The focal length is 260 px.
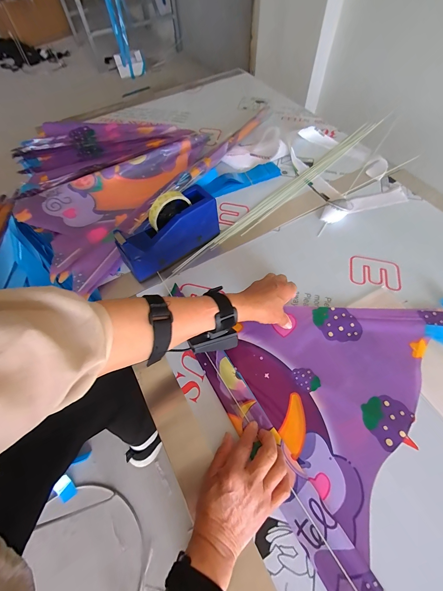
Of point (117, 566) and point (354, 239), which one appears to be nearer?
point (354, 239)

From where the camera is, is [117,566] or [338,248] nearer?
[338,248]

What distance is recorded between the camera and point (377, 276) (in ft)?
1.680

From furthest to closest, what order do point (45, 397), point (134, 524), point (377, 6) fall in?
point (377, 6) → point (134, 524) → point (45, 397)

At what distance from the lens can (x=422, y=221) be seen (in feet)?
1.892

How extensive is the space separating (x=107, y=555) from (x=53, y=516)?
0.169 metres

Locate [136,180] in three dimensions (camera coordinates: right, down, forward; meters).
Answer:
(-0.208, -0.281, 0.651)

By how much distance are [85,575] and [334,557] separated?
655 mm

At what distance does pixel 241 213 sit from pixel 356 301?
0.318m

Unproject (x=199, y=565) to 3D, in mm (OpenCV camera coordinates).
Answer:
(-23, 281, 276)

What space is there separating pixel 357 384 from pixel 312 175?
523 mm

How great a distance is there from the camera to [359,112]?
1.360m

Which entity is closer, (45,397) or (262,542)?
(45,397)

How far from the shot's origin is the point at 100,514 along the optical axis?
27.05 inches

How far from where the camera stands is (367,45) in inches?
45.77

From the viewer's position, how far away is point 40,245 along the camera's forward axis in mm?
690

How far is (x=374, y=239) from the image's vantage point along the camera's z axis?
55.9cm

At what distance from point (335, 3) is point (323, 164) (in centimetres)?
93.6

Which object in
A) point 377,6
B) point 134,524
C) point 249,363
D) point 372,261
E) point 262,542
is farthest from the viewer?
point 377,6

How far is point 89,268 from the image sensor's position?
0.522 meters

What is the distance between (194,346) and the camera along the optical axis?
37.5 cm

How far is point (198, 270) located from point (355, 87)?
4.589 ft

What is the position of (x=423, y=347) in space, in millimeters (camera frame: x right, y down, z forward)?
(331, 85, 434)
